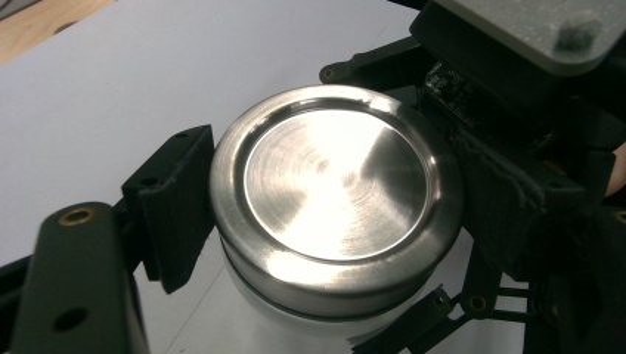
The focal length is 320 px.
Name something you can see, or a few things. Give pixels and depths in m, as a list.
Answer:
- steel lid (335, 195): 0.089 m

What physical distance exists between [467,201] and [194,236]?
78 mm

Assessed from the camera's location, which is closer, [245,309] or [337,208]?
[337,208]

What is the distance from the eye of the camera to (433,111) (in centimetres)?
11.8

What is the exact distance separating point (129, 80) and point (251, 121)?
0.28 meters

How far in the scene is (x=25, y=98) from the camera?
28.7cm

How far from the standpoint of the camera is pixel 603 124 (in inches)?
4.00

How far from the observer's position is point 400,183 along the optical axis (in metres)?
0.09

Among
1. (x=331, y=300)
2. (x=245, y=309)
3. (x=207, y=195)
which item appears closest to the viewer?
(x=331, y=300)

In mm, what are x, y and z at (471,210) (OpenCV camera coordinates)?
(46, 9, 92)

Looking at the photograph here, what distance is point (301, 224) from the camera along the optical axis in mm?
84

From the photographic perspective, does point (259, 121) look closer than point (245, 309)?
Yes

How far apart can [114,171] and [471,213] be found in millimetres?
263

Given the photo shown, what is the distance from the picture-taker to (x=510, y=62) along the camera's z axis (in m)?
0.10

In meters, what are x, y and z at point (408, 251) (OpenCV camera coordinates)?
(0.024, 0.019, 0.080)

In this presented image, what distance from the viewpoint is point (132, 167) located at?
259mm

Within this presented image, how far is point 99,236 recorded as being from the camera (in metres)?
0.07

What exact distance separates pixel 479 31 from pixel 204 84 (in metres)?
0.27
